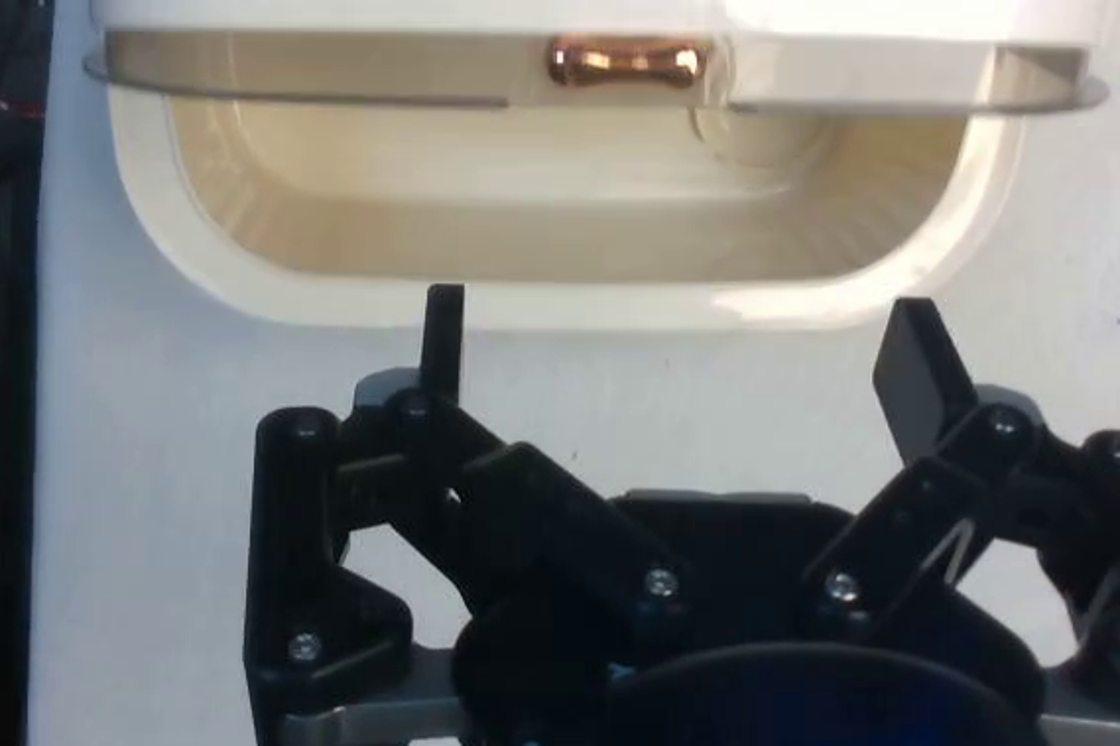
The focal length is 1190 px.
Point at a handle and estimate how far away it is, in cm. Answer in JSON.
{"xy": [622, 62], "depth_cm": 33.1}
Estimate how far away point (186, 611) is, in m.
0.706
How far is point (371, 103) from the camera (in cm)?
33.8
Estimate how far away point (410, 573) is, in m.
0.698
